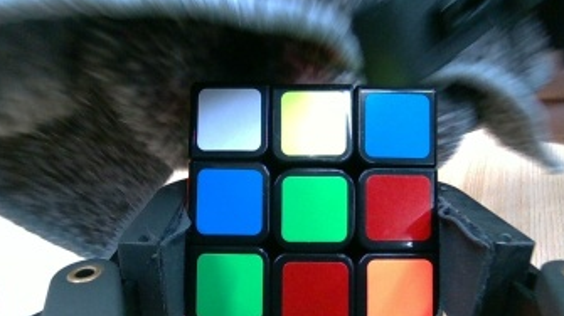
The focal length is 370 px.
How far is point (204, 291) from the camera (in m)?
0.09
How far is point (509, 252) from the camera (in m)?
0.07
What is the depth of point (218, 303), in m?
0.09
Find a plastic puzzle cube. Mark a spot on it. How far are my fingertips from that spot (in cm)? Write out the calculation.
Where the fingertips would meet: at (300, 219), depth ~ 11.2 cm
Plastic puzzle cube: at (313, 241), depth ~ 8.9 cm
Ahead = object depth - fingertip depth = 8.9 - 11.2 = -2.3 cm
Right of the fingertips ~ 0.1 cm
Down from the fingertips ~ 0.4 cm
Total distance = sqrt(ahead**2 + right**2 + down**2) = sqrt((-2.3)**2 + 0.1**2 + 0.4**2) = 2.3 cm
